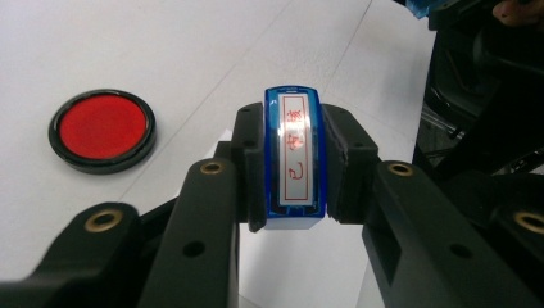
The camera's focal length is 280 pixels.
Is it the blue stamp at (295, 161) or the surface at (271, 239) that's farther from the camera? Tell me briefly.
The surface at (271, 239) is farther.
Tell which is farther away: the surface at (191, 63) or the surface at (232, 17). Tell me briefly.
The surface at (232, 17), I'd say.
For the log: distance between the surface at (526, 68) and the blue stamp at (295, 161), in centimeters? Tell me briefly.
Best guess: 29.6 centimeters.
